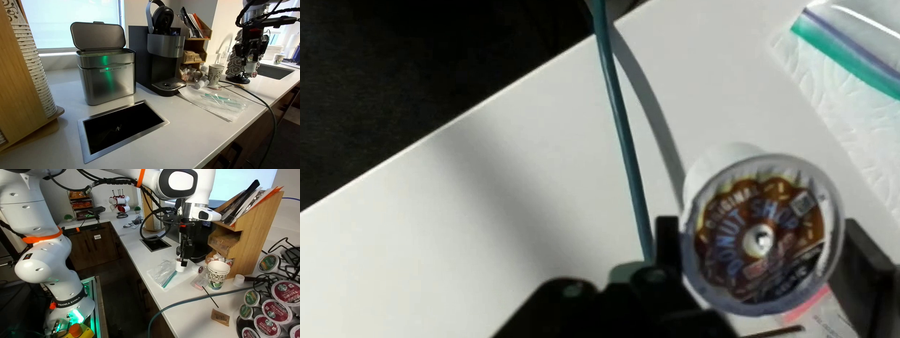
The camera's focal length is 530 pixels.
Q: Estimate the distance that separates the surface at (649,291) and the surface at (414,45). Give it in inches. Answer in a sentence.
A: The distance is about 53.8 inches.
Q: Depth-wise, which is further back, the surface at (485,75) or the surface at (532,276)? Tell me briefly.
A: Farther: the surface at (485,75)
Q: Now find how far the surface at (386,317) is from the surface at (522,216). Give it in inches. Tell me briefly.
A: Roughly 5.5 inches.
Q: How far off is the surface at (875,132) from whoever took this picture, in inches? Tell me briefly.
A: Close to 12.2 inches.
Q: Can you tell how far the surface at (414,45) is from the camera, in inches? Tell me briefly.
A: About 53.7 inches from the camera.
Q: I'm checking: the surface at (522,216) further than 30 inches from the camera? Answer yes or no.
A: no
Q: Compare the depth of the surface at (649,291) and the surface at (386,317); which is closer to the camera? Answer in a sentence.
A: The surface at (649,291) is in front.
Q: In three-dimensional space, how far apart are the surface at (485,75) and the surface at (532,276), in inches? Tell me briefly.
A: Around 39.7 inches, point to point.
